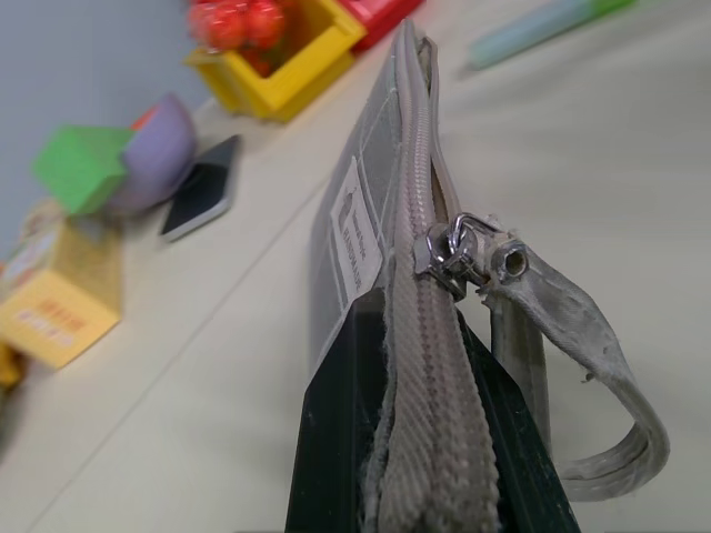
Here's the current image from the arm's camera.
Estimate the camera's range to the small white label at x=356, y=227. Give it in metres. 0.142 metres
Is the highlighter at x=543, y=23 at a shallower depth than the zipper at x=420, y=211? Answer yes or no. No
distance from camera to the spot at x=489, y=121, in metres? 0.252 metres
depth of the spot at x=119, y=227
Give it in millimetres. 448 millimetres
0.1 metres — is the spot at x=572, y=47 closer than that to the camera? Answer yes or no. No
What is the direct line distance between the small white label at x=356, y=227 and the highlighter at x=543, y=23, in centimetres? 24.0 centimetres
